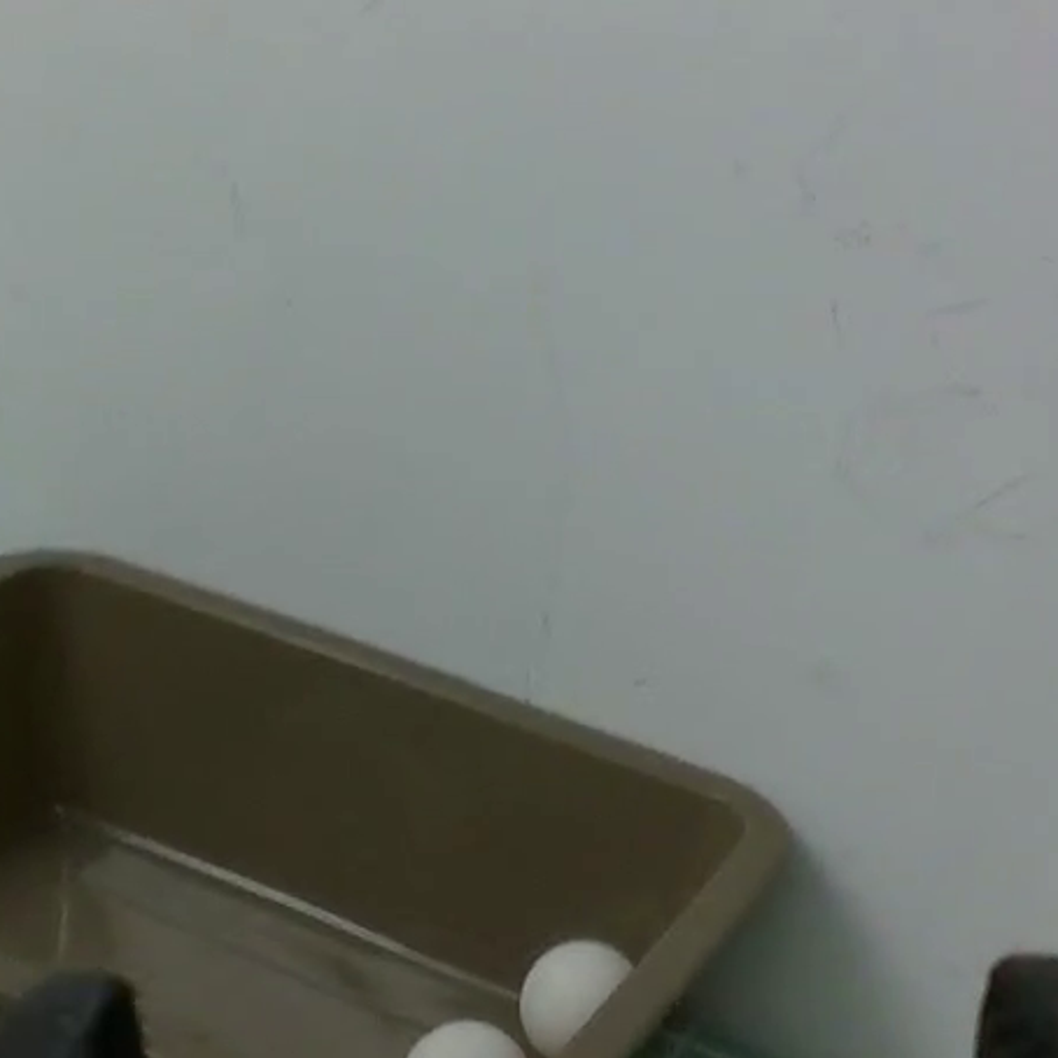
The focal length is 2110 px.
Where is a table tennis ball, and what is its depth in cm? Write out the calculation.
Pixel: (560, 975)
Endpoints: (525, 1033), (603, 944)
Span in the image = √((603 − 525)² + (1033 − 944)²) = 118 px
True span ≈ 3.4 cm
Distance = focal length × true span / span in the image = 2110 × 3.4 / 118 = 60.8 cm
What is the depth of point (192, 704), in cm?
70.0
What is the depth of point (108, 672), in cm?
71.3
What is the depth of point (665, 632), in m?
0.646
